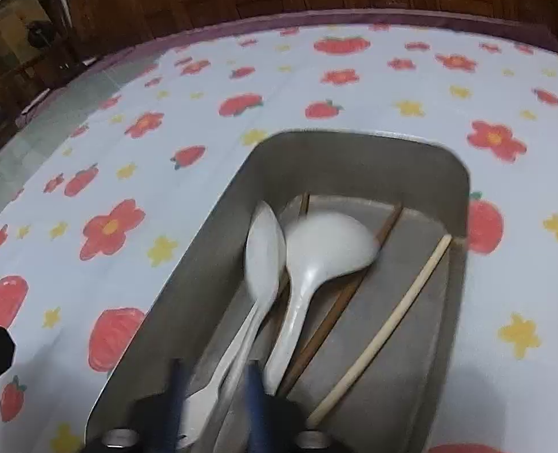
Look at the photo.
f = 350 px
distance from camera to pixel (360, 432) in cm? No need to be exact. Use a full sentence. The z-distance from the camera to pixel (360, 432) is 14 centimeters.
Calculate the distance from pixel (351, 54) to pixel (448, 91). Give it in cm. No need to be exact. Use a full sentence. The distance from pixel (351, 54) to pixel (448, 91) is 15 centimeters.
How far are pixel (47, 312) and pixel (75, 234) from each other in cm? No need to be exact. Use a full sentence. As the crow flies, pixel (47, 312) to pixel (75, 234) is 8 centimeters.
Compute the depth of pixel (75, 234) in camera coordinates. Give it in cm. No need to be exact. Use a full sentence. Pixel (75, 234) is at a depth of 29 centimeters.
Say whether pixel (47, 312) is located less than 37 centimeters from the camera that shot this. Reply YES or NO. YES
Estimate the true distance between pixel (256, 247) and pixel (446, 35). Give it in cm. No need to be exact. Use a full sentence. Going straight from pixel (256, 247) to pixel (446, 35) covers 48 centimeters.
